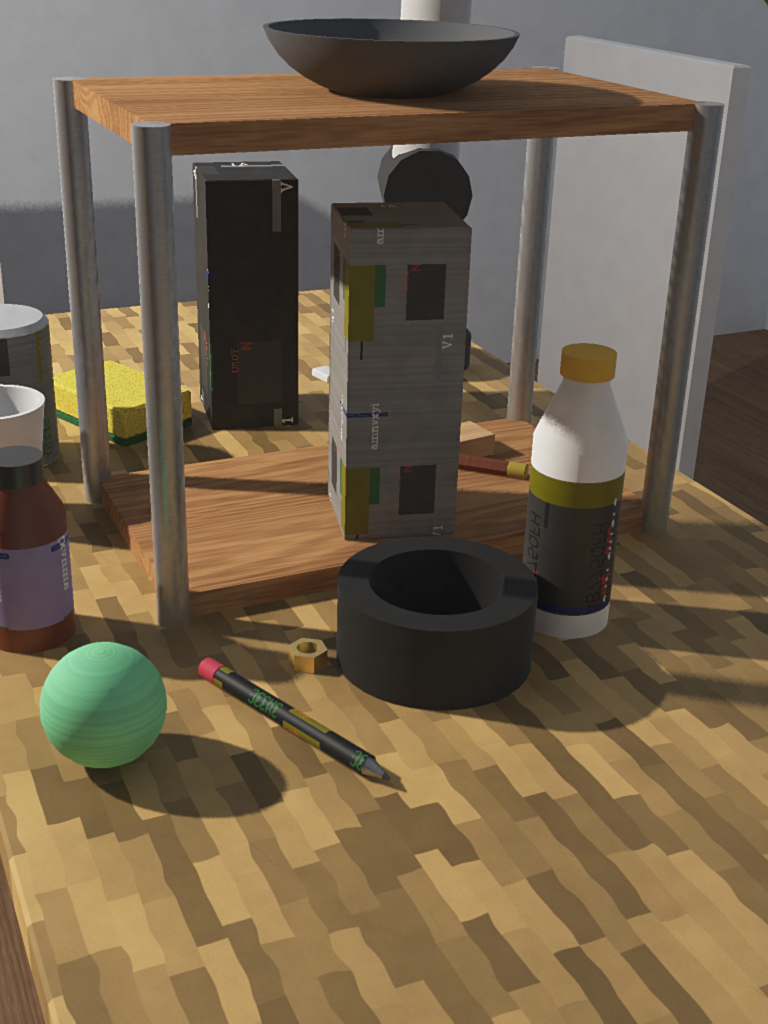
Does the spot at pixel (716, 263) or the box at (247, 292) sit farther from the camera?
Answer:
The spot at pixel (716, 263)
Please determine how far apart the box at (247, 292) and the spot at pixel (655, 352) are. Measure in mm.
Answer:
1817 mm
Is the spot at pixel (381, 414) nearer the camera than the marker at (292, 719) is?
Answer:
No
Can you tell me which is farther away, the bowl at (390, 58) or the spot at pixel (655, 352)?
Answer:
The spot at pixel (655, 352)
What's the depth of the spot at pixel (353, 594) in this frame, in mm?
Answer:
691 mm
